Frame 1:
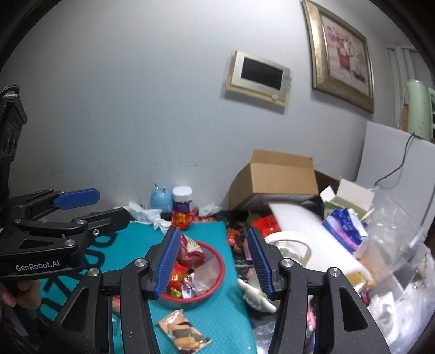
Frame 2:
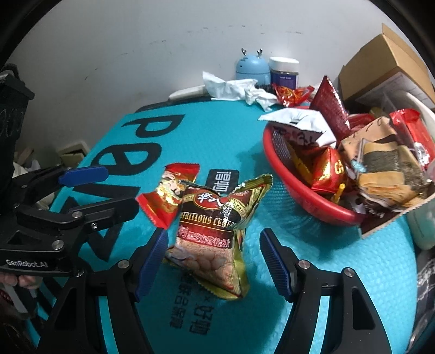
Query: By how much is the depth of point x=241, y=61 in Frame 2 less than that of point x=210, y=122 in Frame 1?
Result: 244 millimeters
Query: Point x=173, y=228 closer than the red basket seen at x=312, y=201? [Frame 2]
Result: No
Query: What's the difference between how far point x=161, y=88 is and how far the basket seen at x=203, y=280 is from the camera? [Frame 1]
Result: 183 millimeters
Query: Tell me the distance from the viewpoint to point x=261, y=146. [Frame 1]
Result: 602 millimeters
